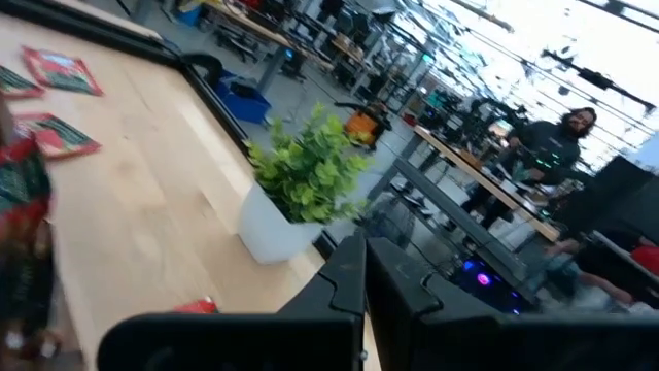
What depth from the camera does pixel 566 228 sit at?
2.25m

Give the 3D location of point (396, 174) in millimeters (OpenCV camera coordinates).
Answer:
(528, -97, 2670)

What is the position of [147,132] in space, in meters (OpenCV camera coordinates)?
(-0.232, -0.068, 0.412)

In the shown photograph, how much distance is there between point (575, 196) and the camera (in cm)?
228.0

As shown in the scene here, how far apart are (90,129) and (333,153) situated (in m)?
0.28

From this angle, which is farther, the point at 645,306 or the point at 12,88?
the point at 645,306

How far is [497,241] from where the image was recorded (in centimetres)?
221.4

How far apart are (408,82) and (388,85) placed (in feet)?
0.89

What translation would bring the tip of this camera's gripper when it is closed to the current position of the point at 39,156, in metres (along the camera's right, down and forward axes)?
(-0.187, -0.037, 0.087)

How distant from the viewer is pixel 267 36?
2.40 meters

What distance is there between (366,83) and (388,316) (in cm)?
479.6

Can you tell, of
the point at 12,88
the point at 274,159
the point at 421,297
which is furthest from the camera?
the point at 12,88

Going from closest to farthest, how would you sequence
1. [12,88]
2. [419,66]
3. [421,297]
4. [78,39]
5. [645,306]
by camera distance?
[421,297] → [12,88] → [78,39] → [645,306] → [419,66]

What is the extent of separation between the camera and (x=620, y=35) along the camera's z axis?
9.123 feet

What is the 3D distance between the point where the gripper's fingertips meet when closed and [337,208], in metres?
0.21

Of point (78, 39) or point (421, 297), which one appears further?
point (78, 39)

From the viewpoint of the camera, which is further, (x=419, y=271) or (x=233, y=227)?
(x=233, y=227)

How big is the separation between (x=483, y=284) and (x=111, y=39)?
2.13 m

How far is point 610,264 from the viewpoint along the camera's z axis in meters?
2.12

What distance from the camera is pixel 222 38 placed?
145.77 inches

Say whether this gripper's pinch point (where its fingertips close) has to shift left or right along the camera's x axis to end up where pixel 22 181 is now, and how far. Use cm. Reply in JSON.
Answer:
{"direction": "left", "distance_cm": 18.8}

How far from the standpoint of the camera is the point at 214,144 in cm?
48.4

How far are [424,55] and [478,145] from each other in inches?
84.50

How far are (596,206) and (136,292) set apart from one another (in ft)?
8.95

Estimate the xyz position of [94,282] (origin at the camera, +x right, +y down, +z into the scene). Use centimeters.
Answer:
(-17.1, 6.9, 23.4)

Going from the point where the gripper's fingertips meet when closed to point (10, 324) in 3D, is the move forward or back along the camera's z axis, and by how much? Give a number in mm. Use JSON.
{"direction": "forward", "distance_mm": 68}

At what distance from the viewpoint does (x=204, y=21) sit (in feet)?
11.54
